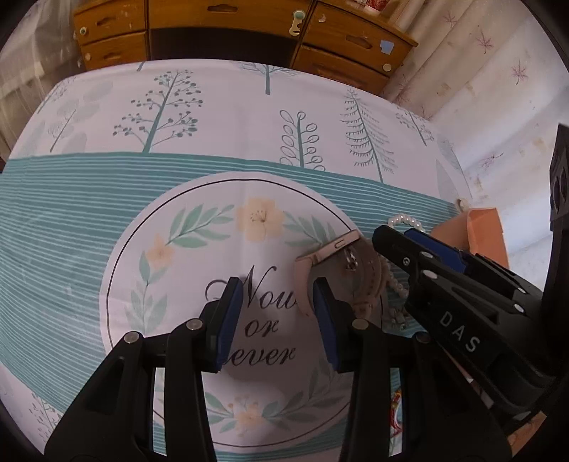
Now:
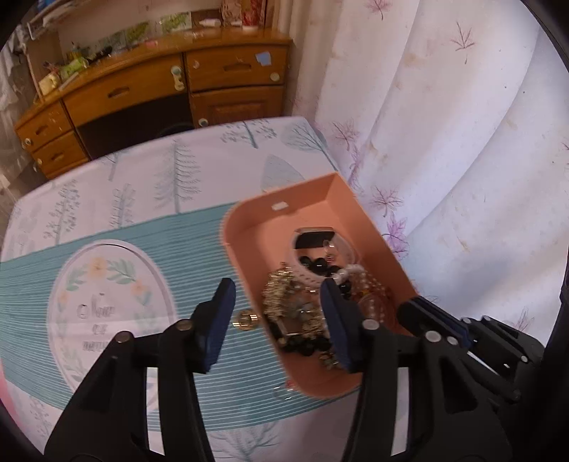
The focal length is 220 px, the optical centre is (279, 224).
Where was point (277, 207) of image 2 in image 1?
hidden
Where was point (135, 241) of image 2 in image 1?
[335, 198]
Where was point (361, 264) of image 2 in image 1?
hidden
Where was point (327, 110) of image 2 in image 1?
[440, 127]
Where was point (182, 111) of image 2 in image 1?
[283, 56]
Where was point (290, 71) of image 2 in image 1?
[401, 69]
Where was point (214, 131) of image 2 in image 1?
[385, 104]
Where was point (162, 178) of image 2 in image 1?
[352, 129]
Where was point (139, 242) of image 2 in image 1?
[342, 201]
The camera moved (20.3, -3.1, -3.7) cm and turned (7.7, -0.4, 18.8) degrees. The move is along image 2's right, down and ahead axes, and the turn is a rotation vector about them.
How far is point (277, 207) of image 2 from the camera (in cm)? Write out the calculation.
Same point in image 1: hidden, so can't triangulate
Estimated depth ~ 21.6 cm
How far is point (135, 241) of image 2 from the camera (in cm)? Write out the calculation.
Same point in image 1: (335, 198)
Lens distortion: too large to triangulate
Estimated depth ~ 21.0 cm
